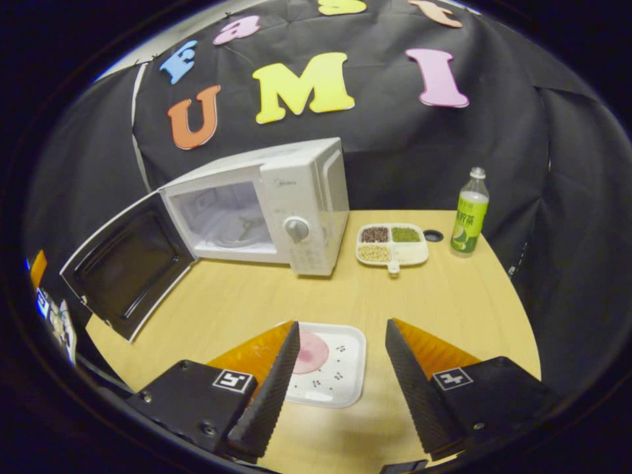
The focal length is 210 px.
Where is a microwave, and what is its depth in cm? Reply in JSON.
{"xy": [274, 212], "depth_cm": 32.5}
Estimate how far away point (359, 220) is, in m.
0.61
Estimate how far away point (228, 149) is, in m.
0.61
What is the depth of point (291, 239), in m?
0.34
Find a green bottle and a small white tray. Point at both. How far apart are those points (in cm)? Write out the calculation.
Green bottle: pixel (473, 201), depth ≈ 33.3 cm
Small white tray: pixel (409, 252), depth ≈ 42.9 cm
Gap in the image plane ≈ 15.7 cm
Depth gap = 42.9 - 33.3 = 9.6 cm
Straight-line distance = √(gap in the image plane² + depth gap²) = √(15.7² + 9.6²) = 18.4 cm
